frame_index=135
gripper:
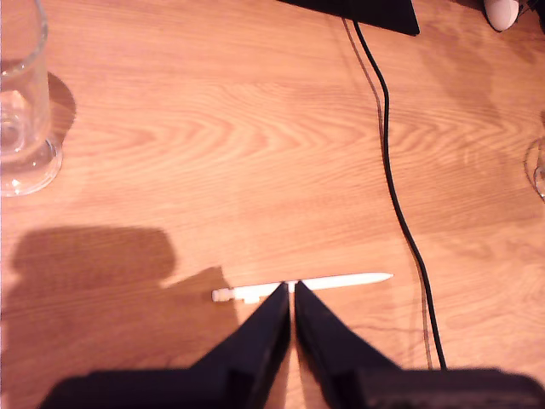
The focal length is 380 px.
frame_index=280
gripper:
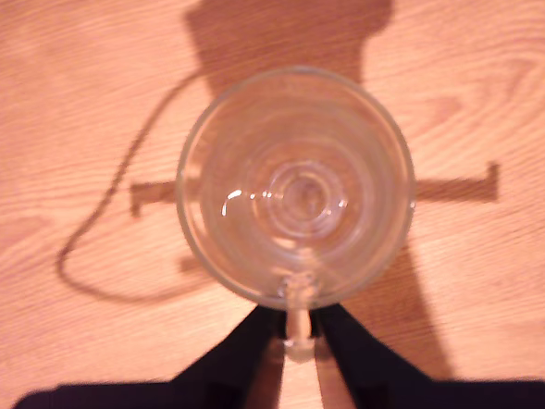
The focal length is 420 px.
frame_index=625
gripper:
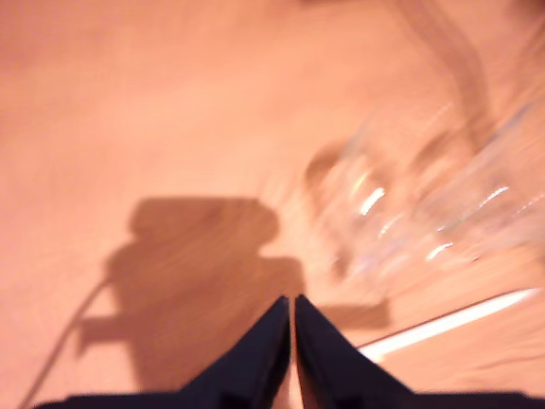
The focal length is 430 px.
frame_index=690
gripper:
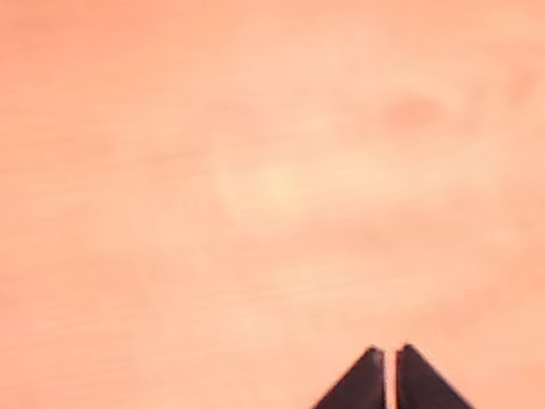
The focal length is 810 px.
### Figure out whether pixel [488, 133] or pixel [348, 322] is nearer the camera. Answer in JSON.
{"estimate": "pixel [348, 322]"}

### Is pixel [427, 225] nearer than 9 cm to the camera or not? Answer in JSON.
{"estimate": false}

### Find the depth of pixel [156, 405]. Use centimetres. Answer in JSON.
{"estimate_cm": 17.5}

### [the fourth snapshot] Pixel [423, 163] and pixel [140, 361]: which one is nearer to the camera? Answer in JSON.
{"estimate": "pixel [140, 361]"}

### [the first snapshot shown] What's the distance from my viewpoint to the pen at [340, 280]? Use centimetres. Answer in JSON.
{"estimate_cm": 29.5}

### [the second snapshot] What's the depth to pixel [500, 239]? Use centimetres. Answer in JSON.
{"estimate_cm": 21.0}

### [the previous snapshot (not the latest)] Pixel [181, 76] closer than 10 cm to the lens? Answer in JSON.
{"estimate": false}

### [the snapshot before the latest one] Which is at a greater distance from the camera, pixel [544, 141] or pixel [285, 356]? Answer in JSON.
{"estimate": "pixel [544, 141]"}

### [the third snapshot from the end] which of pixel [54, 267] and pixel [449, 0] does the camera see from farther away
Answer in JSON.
{"estimate": "pixel [54, 267]"}

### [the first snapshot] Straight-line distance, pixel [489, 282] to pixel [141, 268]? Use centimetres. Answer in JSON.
{"estimate_cm": 30.4}

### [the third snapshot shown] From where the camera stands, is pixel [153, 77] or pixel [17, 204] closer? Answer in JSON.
{"estimate": "pixel [17, 204]"}

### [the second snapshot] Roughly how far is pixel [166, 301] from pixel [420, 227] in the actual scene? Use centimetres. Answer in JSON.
{"estimate_cm": 14.5}

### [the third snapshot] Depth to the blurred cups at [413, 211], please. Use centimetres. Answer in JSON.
{"estimate_cm": 29.8}

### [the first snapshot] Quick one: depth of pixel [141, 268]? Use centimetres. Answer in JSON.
{"estimate_cm": 24.4}

